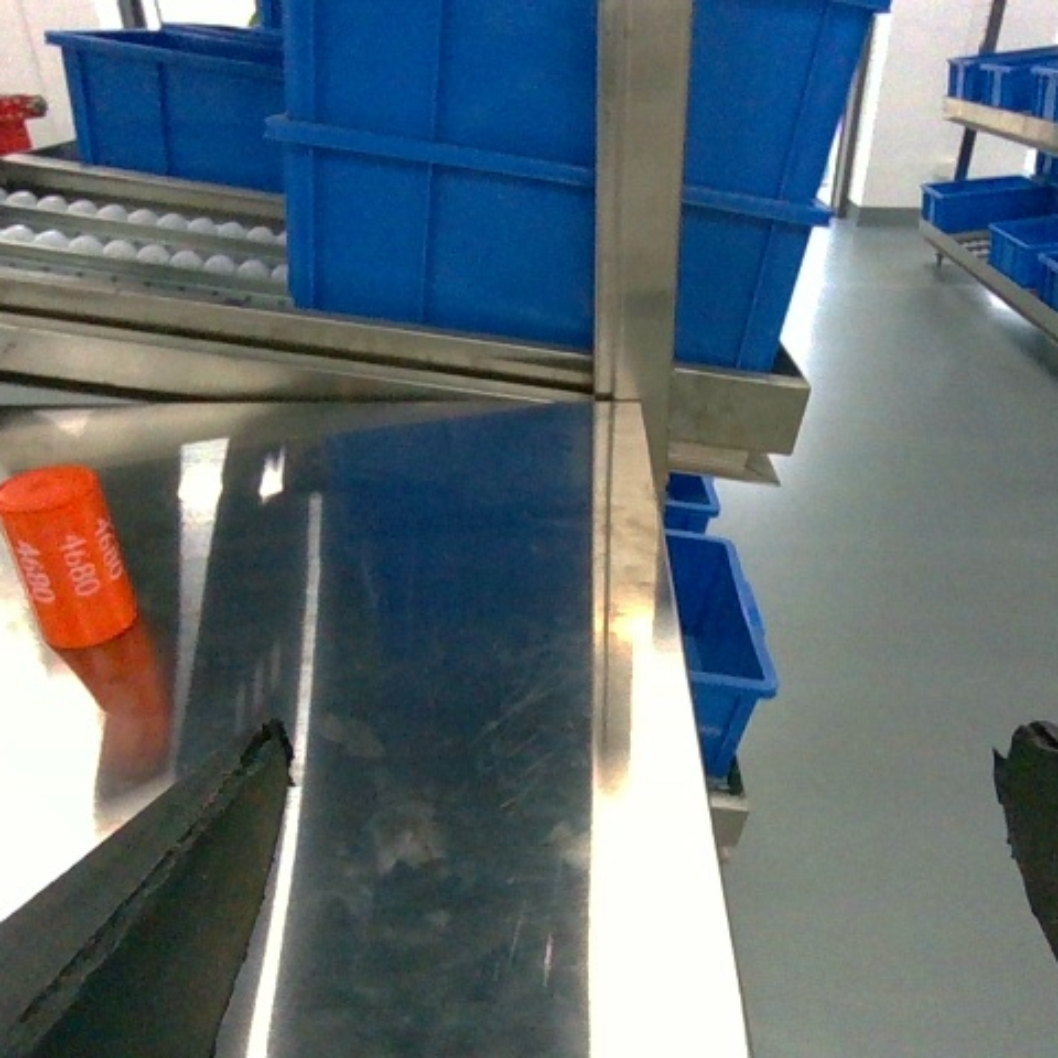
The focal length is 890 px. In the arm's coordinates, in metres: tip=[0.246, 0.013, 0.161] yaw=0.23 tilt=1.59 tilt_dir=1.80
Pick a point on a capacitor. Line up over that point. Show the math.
Capacitor: pixel (67, 558)
Where the gripper would land: below the image
Gap right in the image ≈ -0.250 m
Gap up in the image ≈ 0.284 m
Image right, in the arm's axes = (cos(yaw), sin(yaw)) = (cos(0.23), sin(0.23)) = (0.974, 0.228)
Image up, in the arm's axes = (-sin(yaw), cos(yaw)) = (-0.228, 0.974)
Move = gap right × image right + gap up × image up = -0.250 × (0.974, 0.228) + 0.284 × (-0.228, 0.974) = (-0.308, 0.220) m
Goal = tip + move = (0.246, 0.013) + (-0.308, 0.220) = (-0.062, 0.233) m
Length of the move = √((-0.308)² + 0.220²) = 0.379 m
Lined up before moving (within 0.02 m)? 0.379 ≥ 0.02, so no
